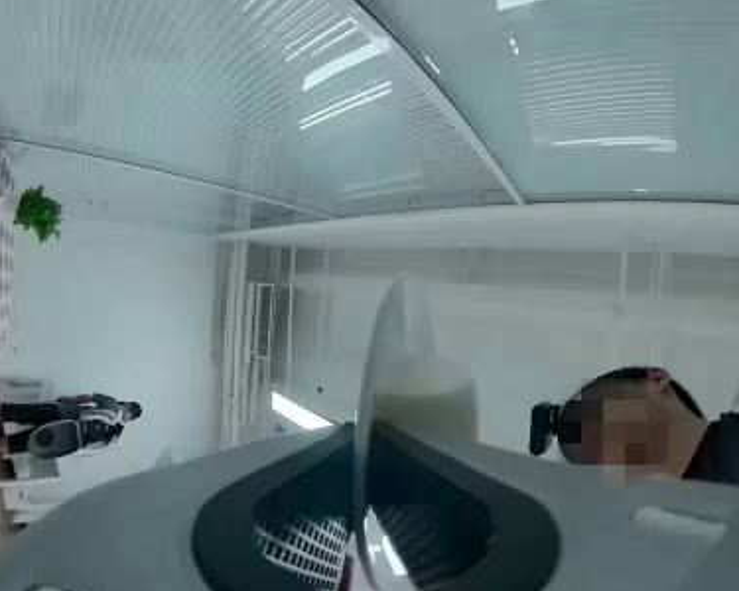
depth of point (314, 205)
167.9 centimetres
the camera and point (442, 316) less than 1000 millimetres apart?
no
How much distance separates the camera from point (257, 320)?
342.0 centimetres
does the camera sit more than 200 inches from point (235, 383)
no
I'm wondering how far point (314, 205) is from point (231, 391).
297.7 centimetres
